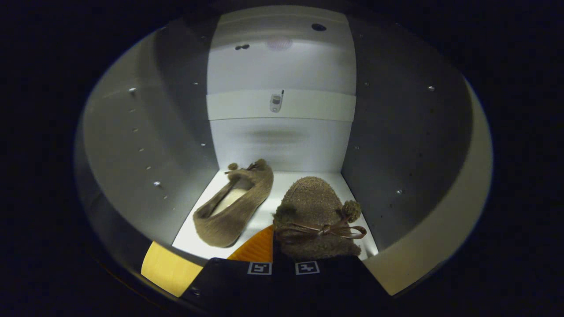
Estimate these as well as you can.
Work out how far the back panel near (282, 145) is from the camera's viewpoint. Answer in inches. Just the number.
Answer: 14.0
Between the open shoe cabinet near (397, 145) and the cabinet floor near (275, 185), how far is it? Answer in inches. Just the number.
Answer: 10.6
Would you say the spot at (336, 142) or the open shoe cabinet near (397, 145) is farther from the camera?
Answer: spot at (336, 142)
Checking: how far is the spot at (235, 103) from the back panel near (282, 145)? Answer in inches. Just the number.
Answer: 6.6
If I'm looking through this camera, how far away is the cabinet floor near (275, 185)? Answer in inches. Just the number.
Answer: 13.2
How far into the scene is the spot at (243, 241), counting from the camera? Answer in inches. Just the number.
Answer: 7.6
